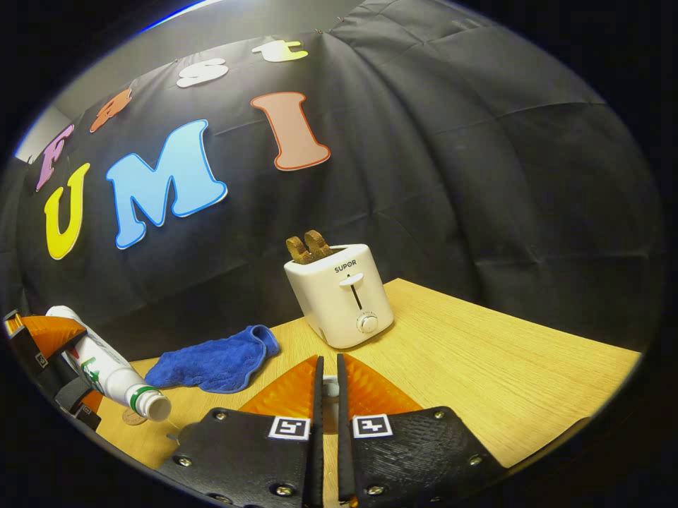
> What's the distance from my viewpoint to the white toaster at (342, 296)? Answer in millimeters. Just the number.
308
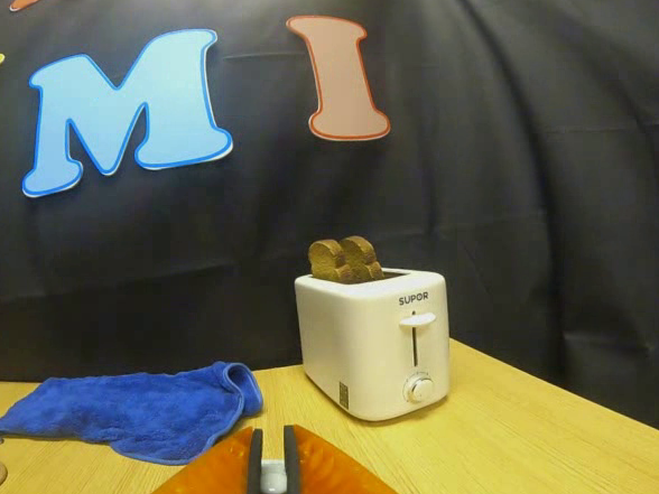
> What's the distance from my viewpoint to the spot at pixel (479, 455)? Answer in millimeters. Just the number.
228
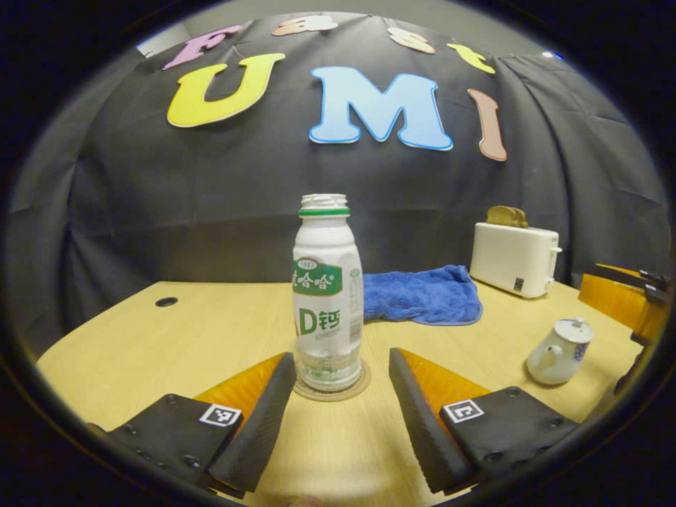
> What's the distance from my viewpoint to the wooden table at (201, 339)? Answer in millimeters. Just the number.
285
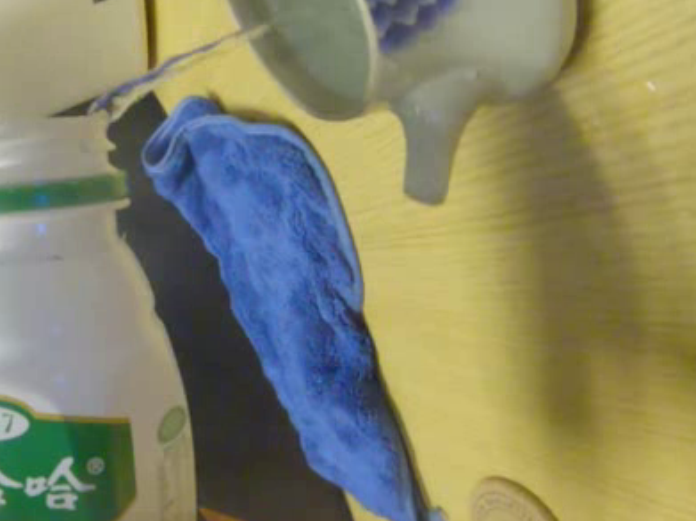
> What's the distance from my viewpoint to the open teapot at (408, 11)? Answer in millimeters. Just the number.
108
